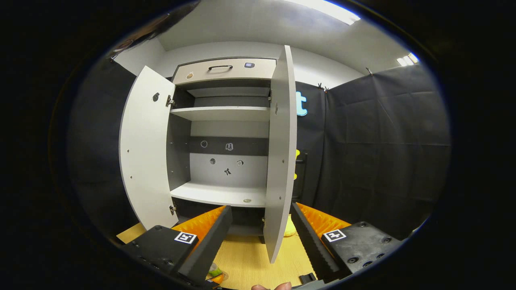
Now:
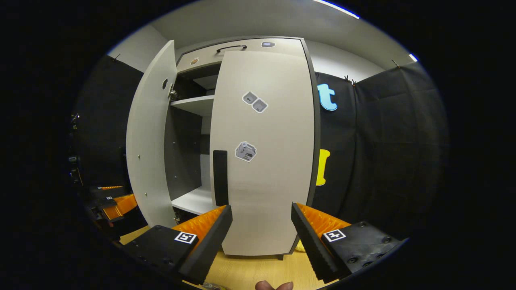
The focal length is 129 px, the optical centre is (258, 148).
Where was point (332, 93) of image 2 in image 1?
[303, 100]
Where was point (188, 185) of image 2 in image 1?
[181, 178]
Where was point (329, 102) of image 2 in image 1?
[300, 108]
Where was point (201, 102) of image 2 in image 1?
[195, 111]
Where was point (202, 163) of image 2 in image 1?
[191, 160]
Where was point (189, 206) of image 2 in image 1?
[186, 195]
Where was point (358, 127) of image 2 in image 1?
[326, 129]
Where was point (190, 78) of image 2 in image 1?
[184, 89]
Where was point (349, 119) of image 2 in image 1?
[318, 122]
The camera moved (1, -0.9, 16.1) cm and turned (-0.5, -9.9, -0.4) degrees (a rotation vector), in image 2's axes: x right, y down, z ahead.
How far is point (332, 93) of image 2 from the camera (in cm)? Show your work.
Match in image 1: (303, 100)
Lens distortion: too large to triangulate
Estimated depth ~ 91.4 cm
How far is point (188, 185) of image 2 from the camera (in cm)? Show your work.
Match in image 1: (181, 178)
Lens distortion: too large to triangulate
Estimated depth ~ 53.8 cm
